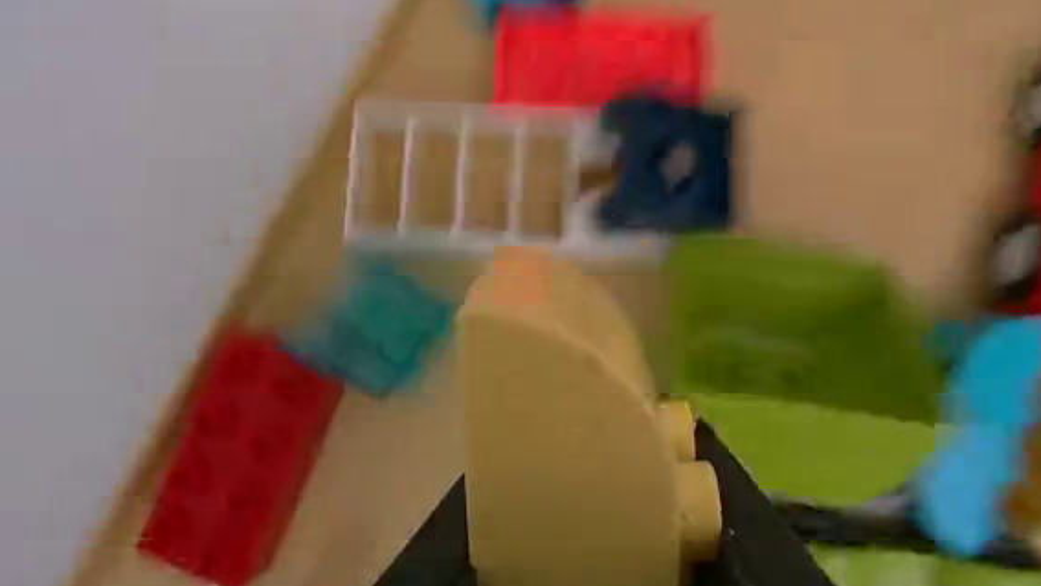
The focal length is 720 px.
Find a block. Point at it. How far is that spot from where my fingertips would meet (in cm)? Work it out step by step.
Where the fingertips would meet: pixel (601, 484), depth ≈ 9.5 cm
Block: pixel (261, 408), depth ≈ 18.4 cm
Forward = object depth - fingertip depth = 18.4 - 9.5 = 8.9 cm
Right of the fingertips ≈ -8.7 cm
Down from the fingertips ≈ 1.3 cm
Straight-line distance = sqrt(forward^2 + right^2 + down^2) = sqrt(8.9^2 + (-8.7)^2 + 1.3^2) = 12.5 cm
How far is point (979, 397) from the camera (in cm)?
17.2
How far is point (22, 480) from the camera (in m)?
0.206
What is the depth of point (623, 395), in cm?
6.6
